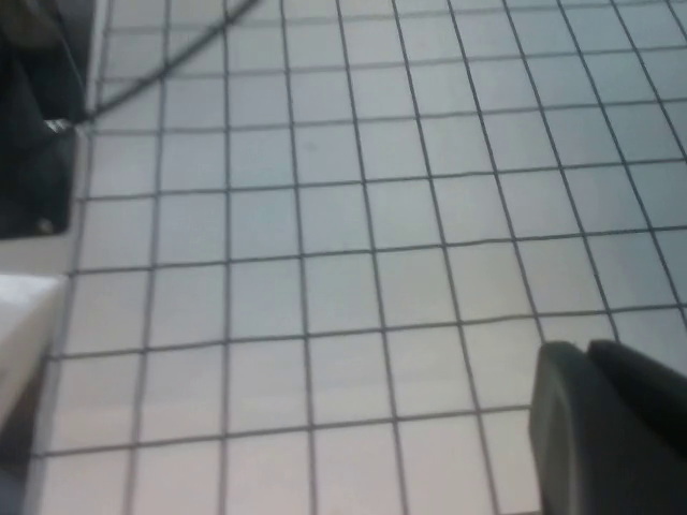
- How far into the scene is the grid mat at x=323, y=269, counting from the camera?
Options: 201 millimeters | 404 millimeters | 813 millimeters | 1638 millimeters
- 404 millimeters
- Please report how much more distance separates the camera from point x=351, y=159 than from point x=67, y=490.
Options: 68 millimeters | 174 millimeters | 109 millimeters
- 109 millimeters
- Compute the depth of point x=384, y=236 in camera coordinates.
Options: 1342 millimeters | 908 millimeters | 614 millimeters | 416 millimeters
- 416 millimeters
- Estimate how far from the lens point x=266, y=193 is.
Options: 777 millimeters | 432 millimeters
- 432 millimeters
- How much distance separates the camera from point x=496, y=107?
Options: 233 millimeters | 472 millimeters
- 472 millimeters
